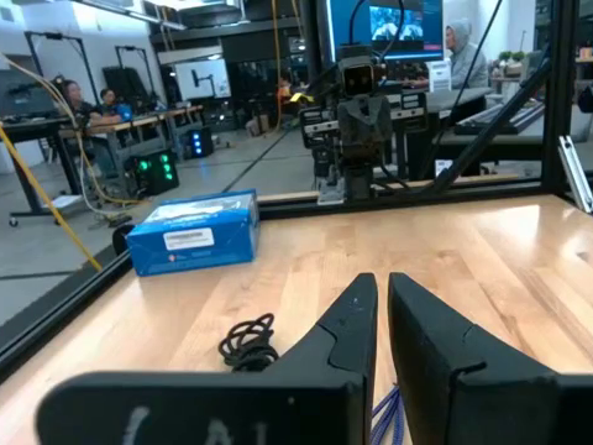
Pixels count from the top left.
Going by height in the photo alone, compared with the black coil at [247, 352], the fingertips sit higher.
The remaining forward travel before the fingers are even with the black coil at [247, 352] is 0.184 metres.
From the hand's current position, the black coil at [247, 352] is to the left.
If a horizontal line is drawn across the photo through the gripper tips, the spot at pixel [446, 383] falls below it.
